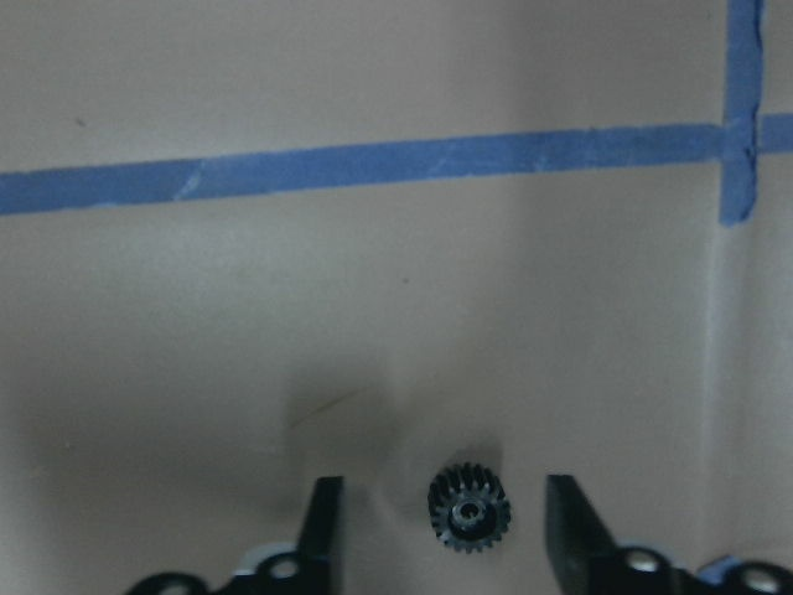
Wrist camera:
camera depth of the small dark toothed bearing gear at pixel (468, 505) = 16.0 cm
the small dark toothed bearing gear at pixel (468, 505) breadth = 2.1 cm
